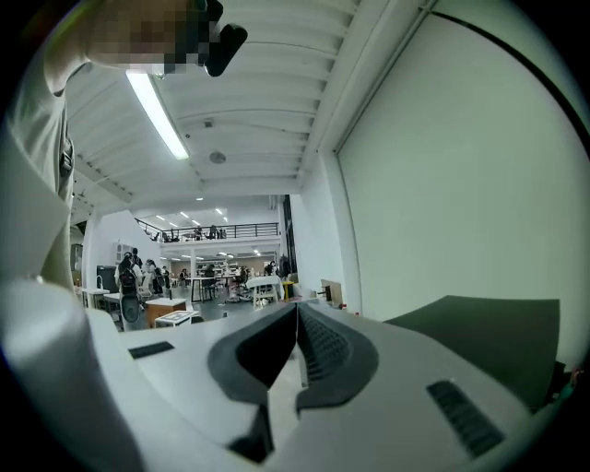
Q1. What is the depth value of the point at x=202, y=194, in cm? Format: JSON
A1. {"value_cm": 234}

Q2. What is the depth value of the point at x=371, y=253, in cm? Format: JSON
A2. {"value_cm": 119}

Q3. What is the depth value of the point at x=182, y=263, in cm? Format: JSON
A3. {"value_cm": 449}

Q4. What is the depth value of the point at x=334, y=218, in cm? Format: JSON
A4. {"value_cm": 146}

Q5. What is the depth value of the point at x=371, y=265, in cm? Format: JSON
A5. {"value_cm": 118}

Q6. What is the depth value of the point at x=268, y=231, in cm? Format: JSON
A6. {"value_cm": 483}

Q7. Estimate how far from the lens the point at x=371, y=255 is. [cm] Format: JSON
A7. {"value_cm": 118}

